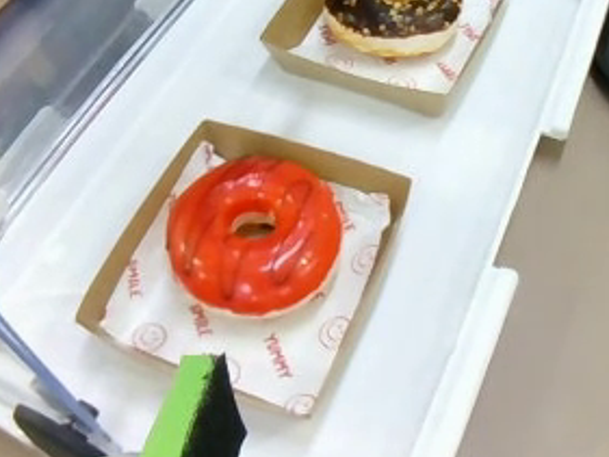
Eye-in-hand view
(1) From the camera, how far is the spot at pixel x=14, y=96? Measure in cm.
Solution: 27.0cm.
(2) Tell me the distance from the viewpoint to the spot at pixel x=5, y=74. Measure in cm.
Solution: 28.1cm.
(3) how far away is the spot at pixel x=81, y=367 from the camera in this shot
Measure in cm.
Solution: 40.5cm.
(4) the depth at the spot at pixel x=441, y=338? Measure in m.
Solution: 0.399m.
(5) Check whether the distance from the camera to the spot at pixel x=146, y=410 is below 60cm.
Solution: Yep.
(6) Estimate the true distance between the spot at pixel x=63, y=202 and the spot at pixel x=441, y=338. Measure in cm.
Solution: 23.8cm.
